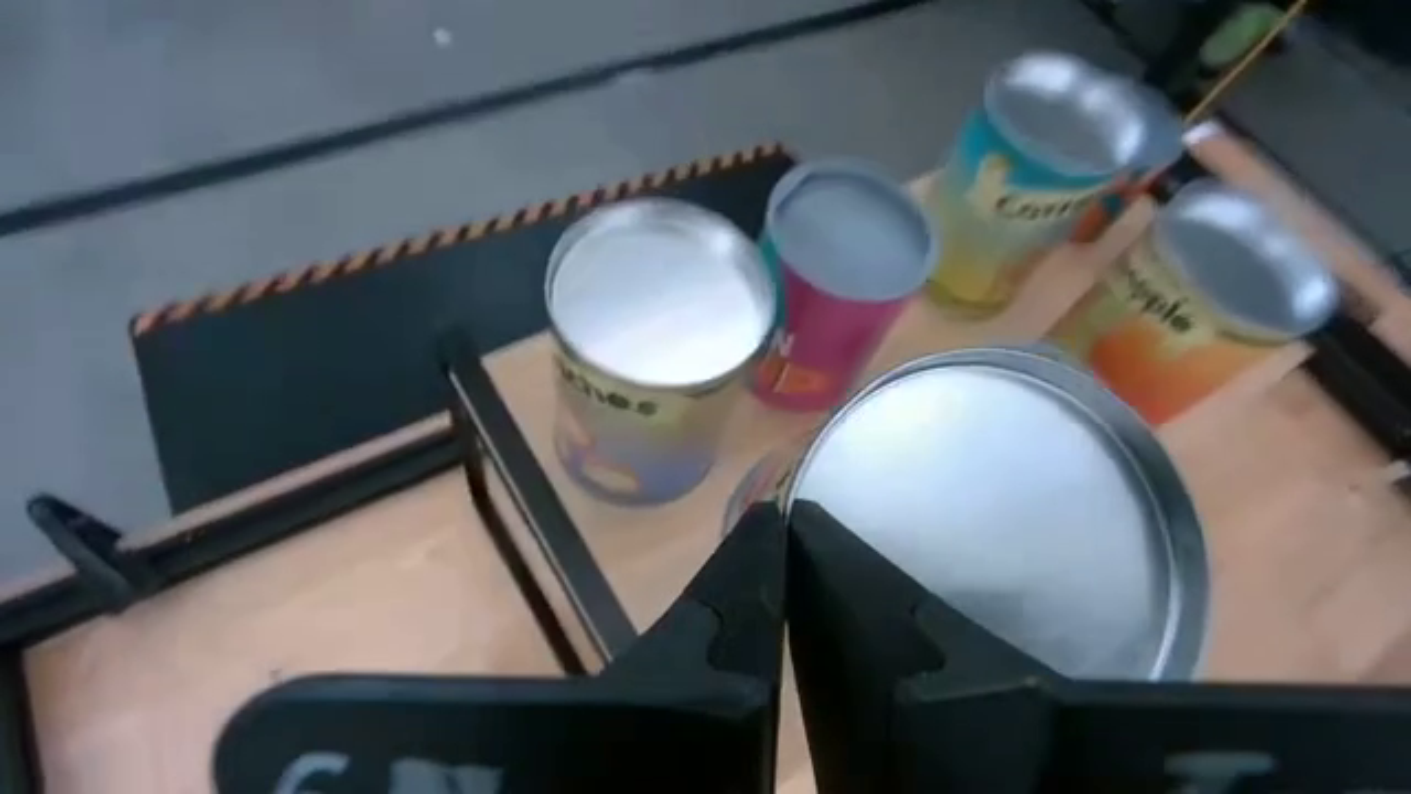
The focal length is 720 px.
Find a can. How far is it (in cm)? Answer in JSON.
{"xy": [658, 287], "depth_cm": 21.1}
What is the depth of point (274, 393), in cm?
130.2
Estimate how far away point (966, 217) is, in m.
0.310
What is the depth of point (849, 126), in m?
1.972
